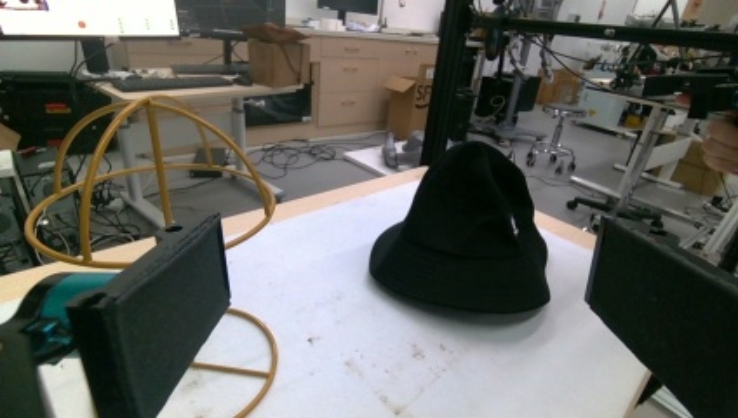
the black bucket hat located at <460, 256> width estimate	20 cm.
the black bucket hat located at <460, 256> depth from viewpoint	48 cm.
